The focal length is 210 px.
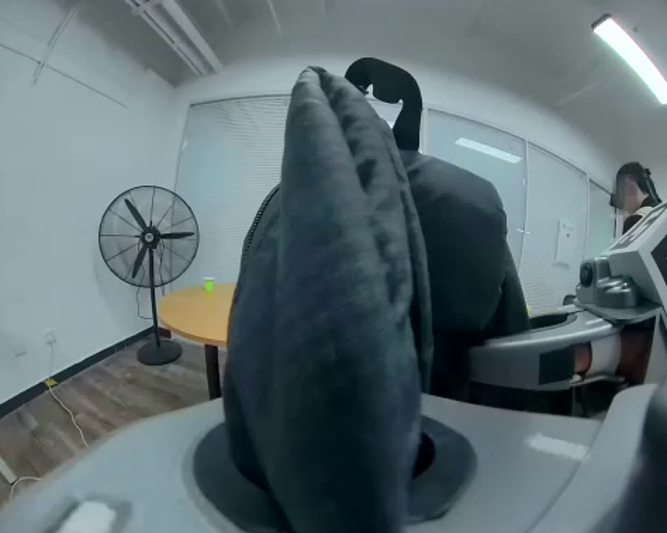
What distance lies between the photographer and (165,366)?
53.98 inches

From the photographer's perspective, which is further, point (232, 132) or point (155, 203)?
point (232, 132)

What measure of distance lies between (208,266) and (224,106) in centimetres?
150.1

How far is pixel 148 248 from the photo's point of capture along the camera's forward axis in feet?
4.284

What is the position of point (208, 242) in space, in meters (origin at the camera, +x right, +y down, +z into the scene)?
(-1.085, -0.221, 1.690)

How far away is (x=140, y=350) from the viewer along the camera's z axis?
141.0cm

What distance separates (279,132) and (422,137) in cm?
118.5

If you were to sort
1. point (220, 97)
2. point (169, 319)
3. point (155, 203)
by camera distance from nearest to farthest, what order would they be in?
point (169, 319)
point (155, 203)
point (220, 97)

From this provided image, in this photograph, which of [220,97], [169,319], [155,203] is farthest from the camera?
[220,97]

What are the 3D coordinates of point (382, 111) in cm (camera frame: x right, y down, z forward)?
(41.1, -129.9, 156.1)

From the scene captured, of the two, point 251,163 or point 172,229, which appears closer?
point 172,229

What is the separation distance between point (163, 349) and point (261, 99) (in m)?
2.431

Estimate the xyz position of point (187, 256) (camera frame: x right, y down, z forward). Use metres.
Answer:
(-1.179, -0.093, 1.517)

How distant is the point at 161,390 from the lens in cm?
113.0

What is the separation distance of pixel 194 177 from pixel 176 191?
23.2 centimetres

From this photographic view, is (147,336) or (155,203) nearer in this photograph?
(155,203)

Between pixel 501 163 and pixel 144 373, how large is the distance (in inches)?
138.99

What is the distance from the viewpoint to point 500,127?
1.496 m

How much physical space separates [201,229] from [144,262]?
0.558 m

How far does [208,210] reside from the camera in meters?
1.667

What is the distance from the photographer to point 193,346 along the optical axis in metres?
1.737

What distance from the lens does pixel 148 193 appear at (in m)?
1.230

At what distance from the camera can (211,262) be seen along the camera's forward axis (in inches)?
67.09
